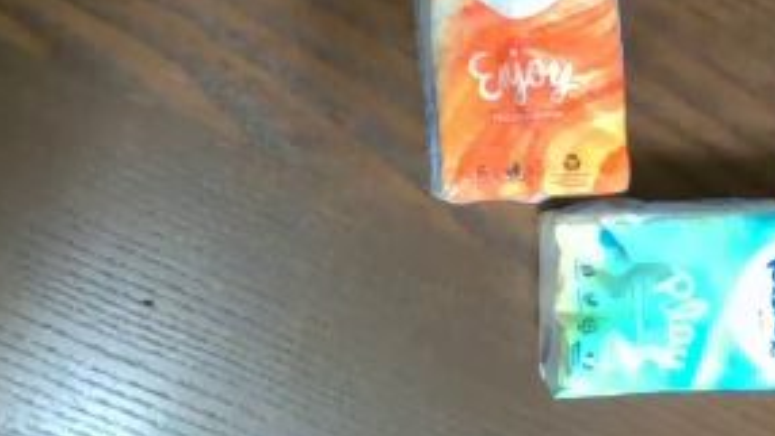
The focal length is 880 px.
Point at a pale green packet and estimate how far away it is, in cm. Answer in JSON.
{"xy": [676, 280], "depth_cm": 23.7}
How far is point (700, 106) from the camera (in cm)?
26.6
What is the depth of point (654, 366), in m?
0.24
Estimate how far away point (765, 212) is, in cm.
24.2
